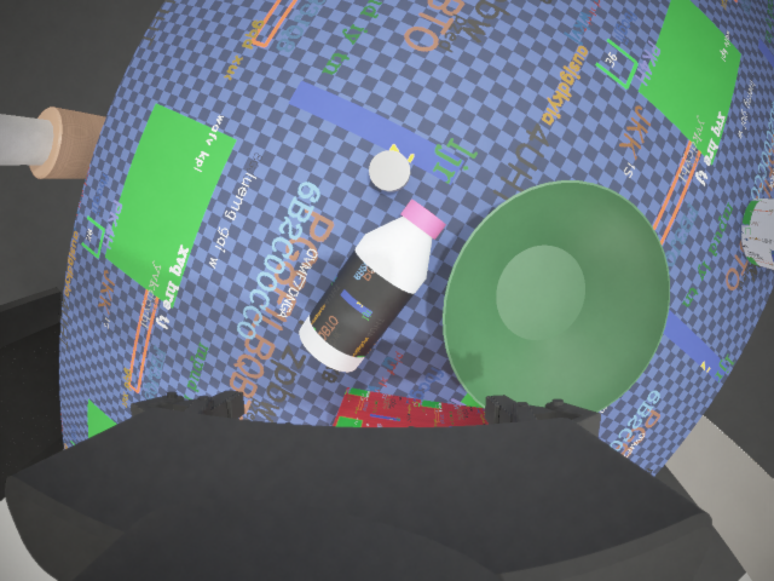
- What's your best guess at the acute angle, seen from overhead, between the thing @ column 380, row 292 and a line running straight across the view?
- about 54 degrees
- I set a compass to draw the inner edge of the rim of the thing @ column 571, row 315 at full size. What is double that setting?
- about 174 mm
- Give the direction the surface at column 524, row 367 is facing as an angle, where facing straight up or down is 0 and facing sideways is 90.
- about 47 degrees
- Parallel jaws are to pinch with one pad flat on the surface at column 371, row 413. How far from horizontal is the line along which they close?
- about 0 degrees
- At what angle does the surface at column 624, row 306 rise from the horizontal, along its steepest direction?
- about 50 degrees
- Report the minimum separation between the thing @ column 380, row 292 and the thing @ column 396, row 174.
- about 12 mm
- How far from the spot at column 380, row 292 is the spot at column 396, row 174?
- about 85 mm
